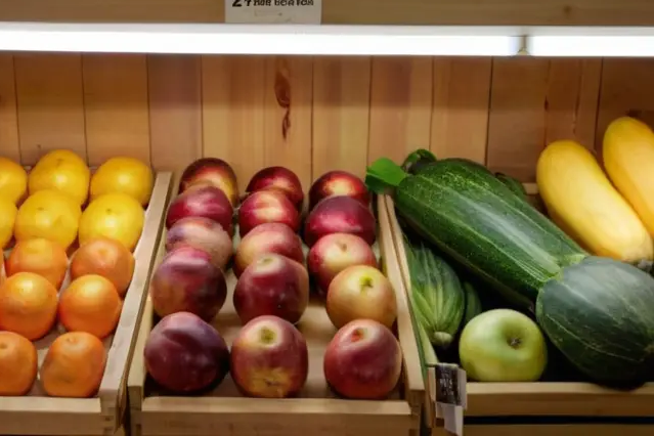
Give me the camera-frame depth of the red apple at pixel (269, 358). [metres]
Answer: 1.227 m.
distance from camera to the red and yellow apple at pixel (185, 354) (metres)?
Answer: 1.237 m.
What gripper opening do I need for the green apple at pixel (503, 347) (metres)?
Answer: 0.079 m.
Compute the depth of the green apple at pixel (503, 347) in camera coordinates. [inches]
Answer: 50.0 in.
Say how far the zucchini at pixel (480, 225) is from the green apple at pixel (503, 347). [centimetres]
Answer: 17.4 cm.
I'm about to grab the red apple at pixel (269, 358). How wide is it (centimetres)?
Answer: 7.3 cm.
